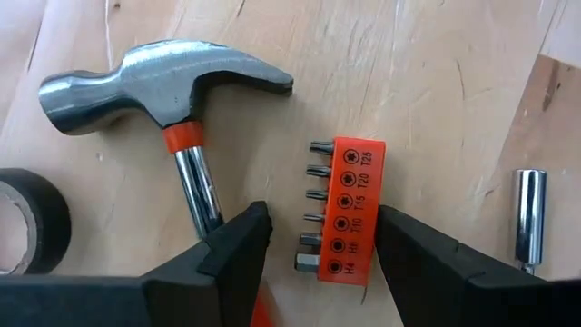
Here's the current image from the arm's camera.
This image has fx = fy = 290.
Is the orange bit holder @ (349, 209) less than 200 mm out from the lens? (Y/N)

Y

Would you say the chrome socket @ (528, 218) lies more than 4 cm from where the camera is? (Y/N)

Y

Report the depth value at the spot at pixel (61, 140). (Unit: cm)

10.1 cm

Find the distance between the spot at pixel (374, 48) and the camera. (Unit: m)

0.099 m

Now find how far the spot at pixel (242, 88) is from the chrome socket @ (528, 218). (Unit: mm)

107 mm

